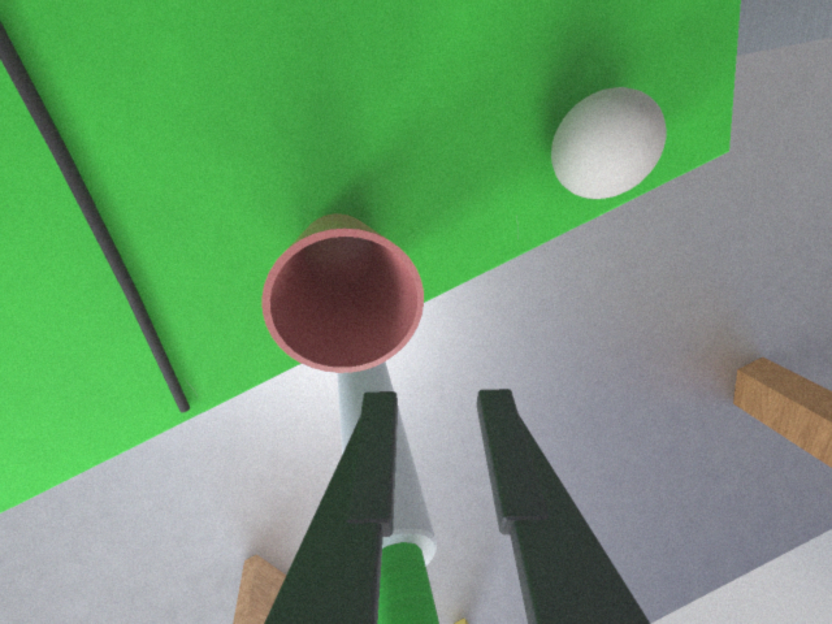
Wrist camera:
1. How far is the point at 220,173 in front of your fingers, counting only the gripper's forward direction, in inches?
approximately 5.1 in
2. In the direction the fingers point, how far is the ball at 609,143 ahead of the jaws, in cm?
approximately 12.6 cm
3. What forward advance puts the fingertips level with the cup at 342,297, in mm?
approximately 112 mm
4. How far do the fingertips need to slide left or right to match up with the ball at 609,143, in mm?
right by 92 mm
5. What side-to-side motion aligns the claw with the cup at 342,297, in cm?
left by 5.0 cm
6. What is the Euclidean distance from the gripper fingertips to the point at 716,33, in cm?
approximately 28.9 cm
